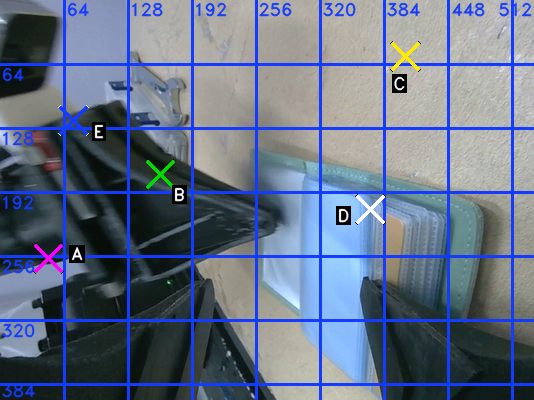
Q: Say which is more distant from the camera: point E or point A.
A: point A
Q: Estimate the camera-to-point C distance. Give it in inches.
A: 5.5 inches
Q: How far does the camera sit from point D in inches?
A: 5.7 inches
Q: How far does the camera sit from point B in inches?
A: 8.1 inches
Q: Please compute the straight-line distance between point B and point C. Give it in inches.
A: 5.4 inches
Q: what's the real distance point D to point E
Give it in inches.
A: 5.9 inches
